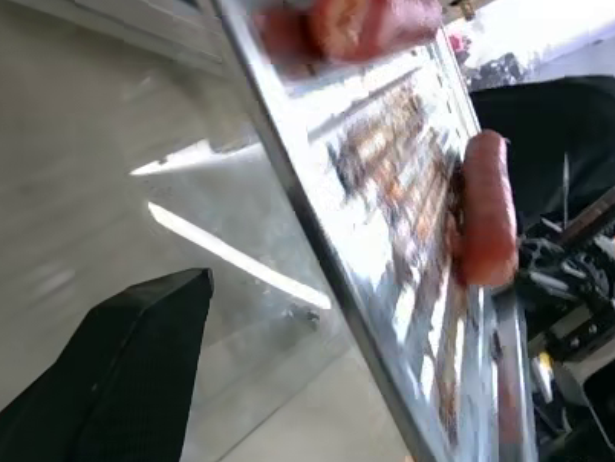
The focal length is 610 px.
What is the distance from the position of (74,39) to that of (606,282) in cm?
23.7

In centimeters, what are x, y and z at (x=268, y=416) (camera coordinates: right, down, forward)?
(-1.4, 6.9, 22.4)

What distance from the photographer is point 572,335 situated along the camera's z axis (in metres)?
0.263

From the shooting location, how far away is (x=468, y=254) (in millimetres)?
183

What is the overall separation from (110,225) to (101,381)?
0.133m

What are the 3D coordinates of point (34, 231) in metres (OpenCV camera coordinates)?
(-0.073, 0.000, 0.170)

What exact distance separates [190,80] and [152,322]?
19.0 centimetres

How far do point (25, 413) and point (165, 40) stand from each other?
205 millimetres

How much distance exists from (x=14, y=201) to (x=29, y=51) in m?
0.049

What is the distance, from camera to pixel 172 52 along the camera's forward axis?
0.804ft

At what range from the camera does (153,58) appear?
0.234 meters

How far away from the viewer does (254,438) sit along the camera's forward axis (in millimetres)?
214

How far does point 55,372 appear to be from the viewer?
0.070 meters

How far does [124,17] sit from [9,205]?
92 millimetres

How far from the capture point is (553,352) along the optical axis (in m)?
0.264

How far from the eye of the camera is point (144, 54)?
22.9 cm

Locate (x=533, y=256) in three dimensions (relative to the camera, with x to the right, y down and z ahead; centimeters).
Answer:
(9.9, 1.1, 25.7)

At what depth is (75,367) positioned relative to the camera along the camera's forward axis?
0.070m
